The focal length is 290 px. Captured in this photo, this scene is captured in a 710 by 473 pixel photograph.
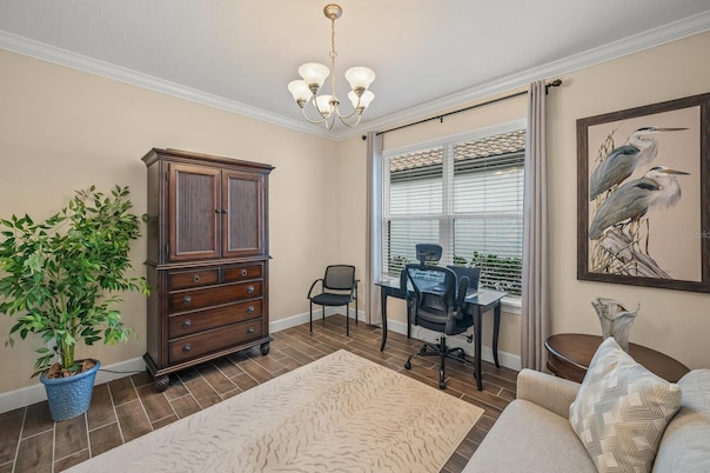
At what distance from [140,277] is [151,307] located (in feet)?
1.10

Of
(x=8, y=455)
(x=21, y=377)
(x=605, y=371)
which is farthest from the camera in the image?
(x=21, y=377)

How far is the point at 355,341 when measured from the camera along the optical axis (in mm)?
3585

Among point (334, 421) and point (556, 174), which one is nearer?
point (334, 421)

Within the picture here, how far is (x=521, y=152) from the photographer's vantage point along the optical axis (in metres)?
2.91

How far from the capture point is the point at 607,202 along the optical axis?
2349mm

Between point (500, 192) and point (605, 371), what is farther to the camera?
point (500, 192)

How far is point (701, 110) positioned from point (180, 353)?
4491mm

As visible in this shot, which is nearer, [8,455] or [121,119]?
[8,455]

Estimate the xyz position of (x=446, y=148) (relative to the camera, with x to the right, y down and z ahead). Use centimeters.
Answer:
(109, -105, 345)

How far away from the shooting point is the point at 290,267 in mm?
4132

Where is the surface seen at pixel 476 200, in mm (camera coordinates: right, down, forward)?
(1365, -402, 3237)

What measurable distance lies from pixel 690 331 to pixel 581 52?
91.3 inches

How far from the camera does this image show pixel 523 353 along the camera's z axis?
273cm

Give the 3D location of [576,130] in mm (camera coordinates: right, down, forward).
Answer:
(1939, -930, 2516)

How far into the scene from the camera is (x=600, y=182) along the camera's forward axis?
7.83ft

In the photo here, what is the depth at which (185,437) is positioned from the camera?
197 cm

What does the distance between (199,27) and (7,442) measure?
10.2ft

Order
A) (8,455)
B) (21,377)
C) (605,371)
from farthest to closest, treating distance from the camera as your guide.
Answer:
1. (21,377)
2. (8,455)
3. (605,371)

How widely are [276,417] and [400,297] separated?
1.59 metres

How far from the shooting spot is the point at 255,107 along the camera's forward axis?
358 centimetres

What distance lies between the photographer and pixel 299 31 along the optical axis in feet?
7.11

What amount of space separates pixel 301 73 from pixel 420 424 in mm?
2546
